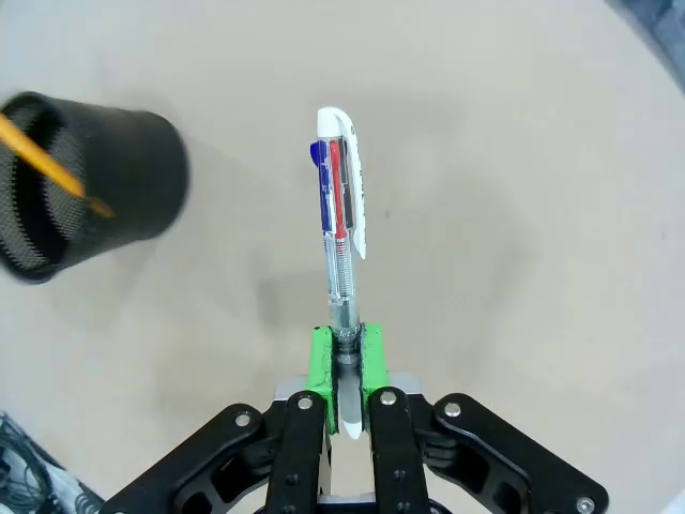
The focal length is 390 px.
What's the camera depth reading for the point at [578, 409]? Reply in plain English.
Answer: From where the picture was taken, the point at [578, 409] is about 236 mm away.
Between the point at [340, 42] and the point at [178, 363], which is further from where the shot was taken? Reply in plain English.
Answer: Given the point at [178, 363] and the point at [340, 42], the farther one from the lens is the point at [178, 363].
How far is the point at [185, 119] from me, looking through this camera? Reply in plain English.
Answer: The camera sees the point at [185, 119] at a depth of 200 mm.
